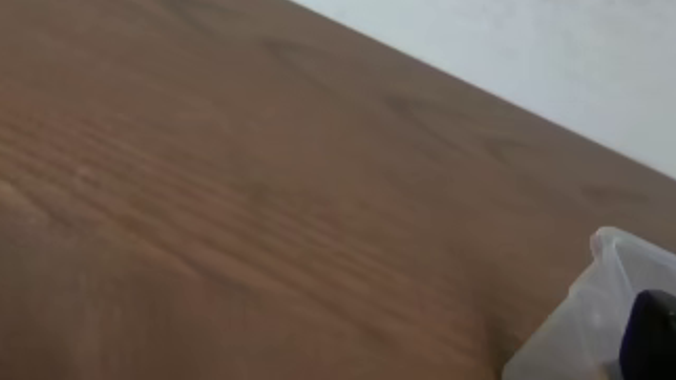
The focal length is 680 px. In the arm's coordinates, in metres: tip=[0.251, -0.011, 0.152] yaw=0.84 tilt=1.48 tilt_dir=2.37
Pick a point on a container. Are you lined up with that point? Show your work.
Container: at (565, 357)
Going straight down, the gripper lands: below the picture
Offset right in the picture ~ 0.198 m
Offset up in the picture ~ 0.134 m
Picture right, in the arm's axes = (cos(yaw), sin(yaw)) = (cos(0.84), sin(0.84)) = (0.667, 0.745)
Picture up, in the arm's axes = (-sin(yaw), cos(yaw)) = (-0.745, 0.667)
Move = offset right * picture right + offset up * picture up = 0.198 * (0.667, 0.745) + 0.134 * (-0.745, 0.667) = (0.032, 0.237) m
Goal = tip + move = (0.251, -0.011) + (0.032, 0.237) = (0.283, 0.226) m
Distance to move = sqrt(0.032**2 + 0.237**2) = 0.239 m
Lined up (within 0.02 m)? 0.239 >= 0.02, so no
